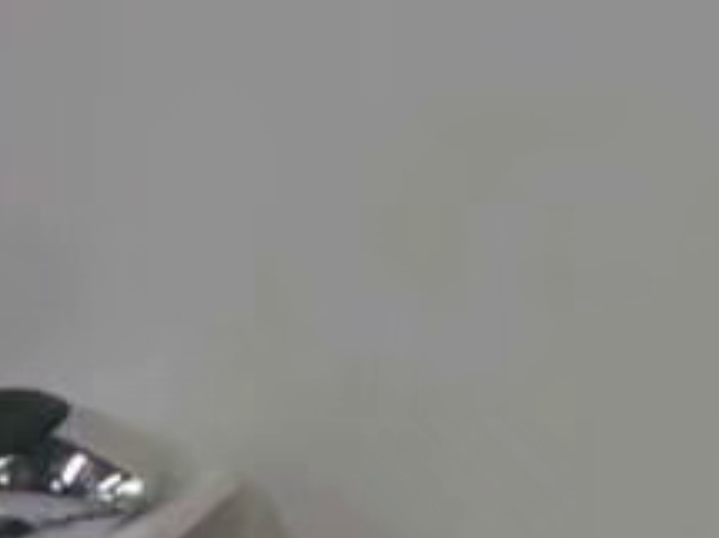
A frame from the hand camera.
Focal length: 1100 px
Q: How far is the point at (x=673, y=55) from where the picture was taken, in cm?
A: 65.3
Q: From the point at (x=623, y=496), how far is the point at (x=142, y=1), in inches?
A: 17.2
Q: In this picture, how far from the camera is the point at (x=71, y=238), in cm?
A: 78.1
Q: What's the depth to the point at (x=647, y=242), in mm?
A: 671
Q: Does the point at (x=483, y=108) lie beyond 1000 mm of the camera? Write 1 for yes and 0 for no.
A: 0
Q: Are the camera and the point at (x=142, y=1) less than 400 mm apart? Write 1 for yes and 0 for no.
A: 0
